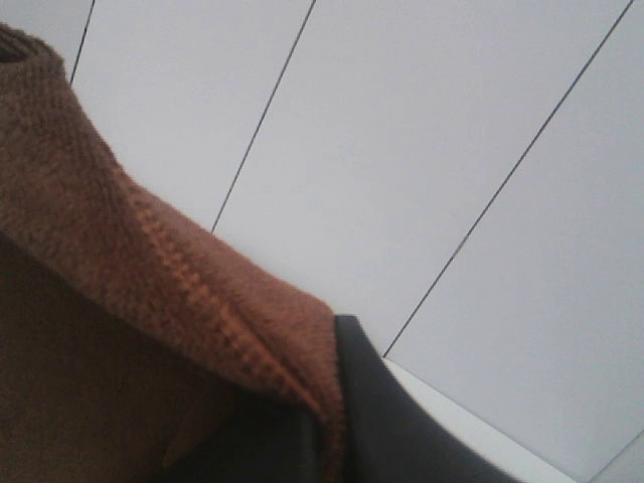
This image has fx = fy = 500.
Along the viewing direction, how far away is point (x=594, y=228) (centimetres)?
60.9cm

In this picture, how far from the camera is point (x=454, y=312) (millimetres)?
708mm

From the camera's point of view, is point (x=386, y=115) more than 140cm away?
no

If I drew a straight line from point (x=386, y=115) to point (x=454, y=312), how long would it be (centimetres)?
29.1cm

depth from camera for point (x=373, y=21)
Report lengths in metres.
0.596m

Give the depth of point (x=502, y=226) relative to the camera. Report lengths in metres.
0.642m

